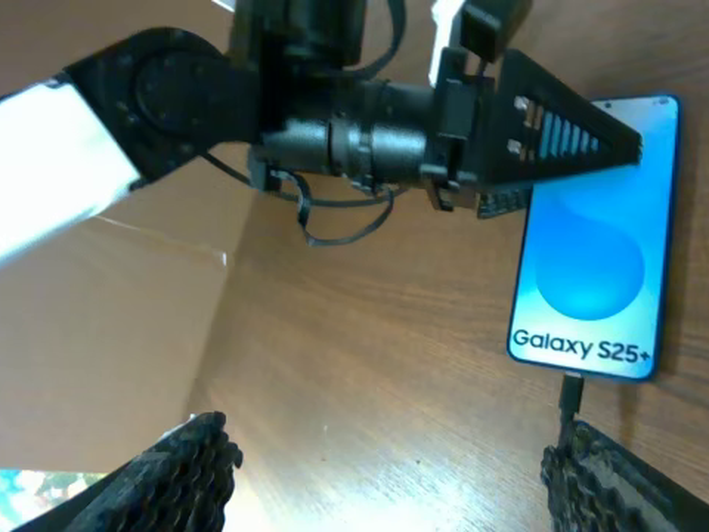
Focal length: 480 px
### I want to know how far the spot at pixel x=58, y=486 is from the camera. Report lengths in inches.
78.7 in

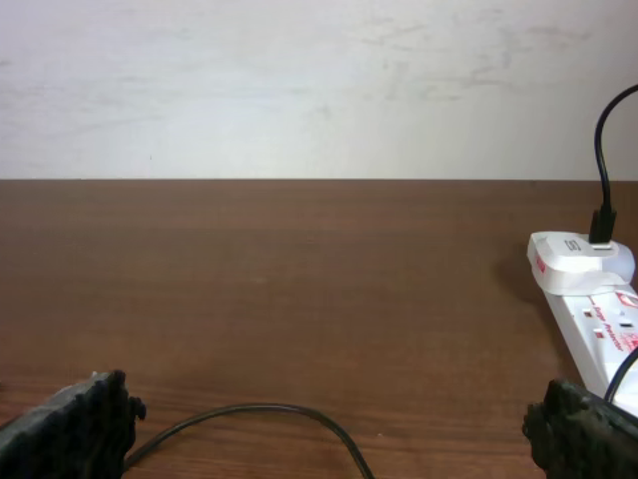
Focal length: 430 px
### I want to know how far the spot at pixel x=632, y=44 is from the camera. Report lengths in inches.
19.4 in

